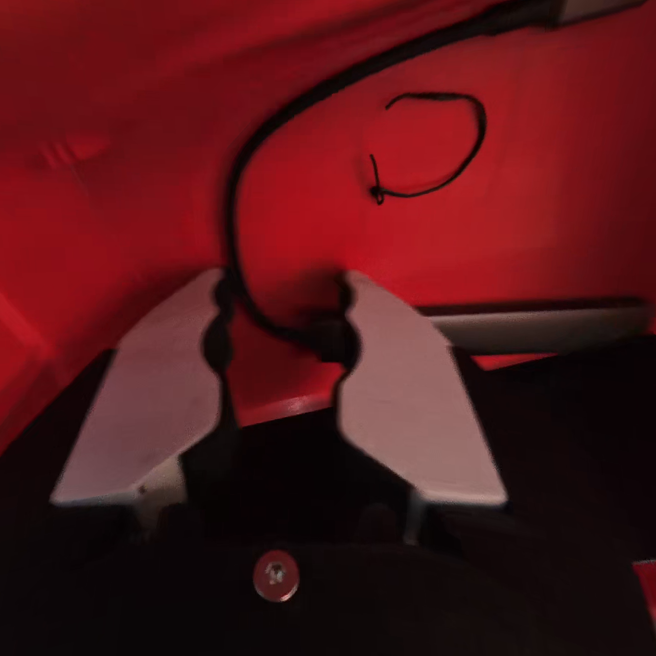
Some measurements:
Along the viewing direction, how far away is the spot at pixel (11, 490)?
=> 6 cm
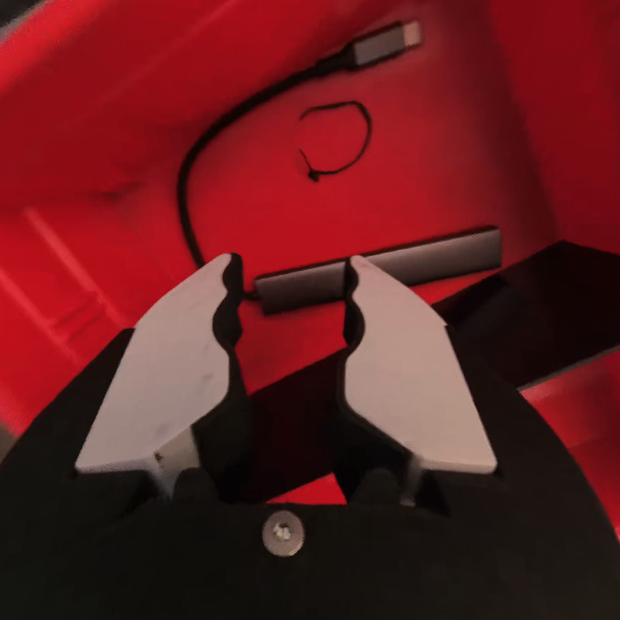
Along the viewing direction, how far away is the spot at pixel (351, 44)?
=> 14 cm
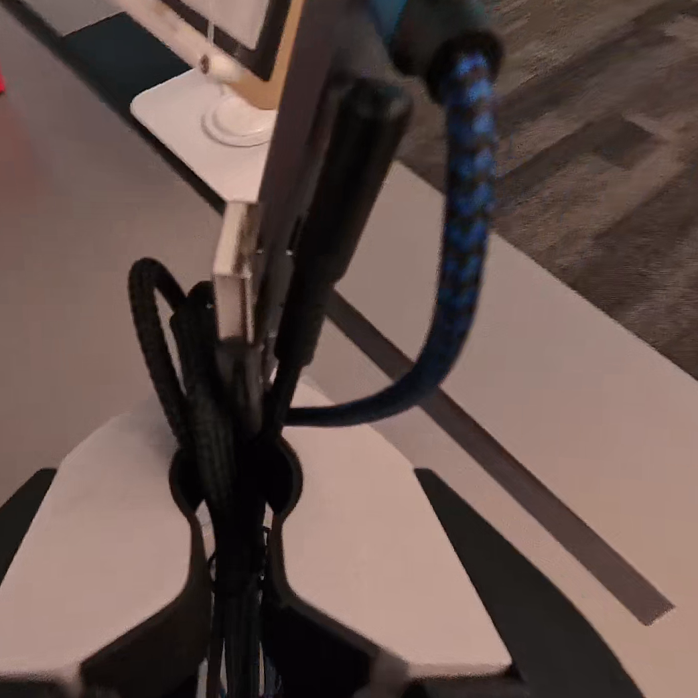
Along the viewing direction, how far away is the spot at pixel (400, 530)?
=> 8 cm
